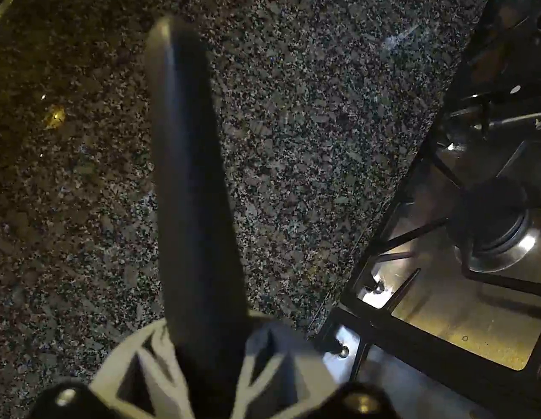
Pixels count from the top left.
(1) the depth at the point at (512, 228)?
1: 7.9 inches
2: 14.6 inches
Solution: 2: 14.6 inches
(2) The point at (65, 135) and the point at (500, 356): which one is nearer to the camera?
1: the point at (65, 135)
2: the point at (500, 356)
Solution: 2: the point at (500, 356)
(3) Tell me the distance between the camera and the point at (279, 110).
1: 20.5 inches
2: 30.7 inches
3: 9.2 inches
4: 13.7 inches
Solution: 1: 20.5 inches
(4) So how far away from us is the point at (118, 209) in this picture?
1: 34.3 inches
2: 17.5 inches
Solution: 2: 17.5 inches
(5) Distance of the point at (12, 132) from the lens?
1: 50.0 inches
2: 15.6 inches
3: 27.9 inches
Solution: 2: 15.6 inches
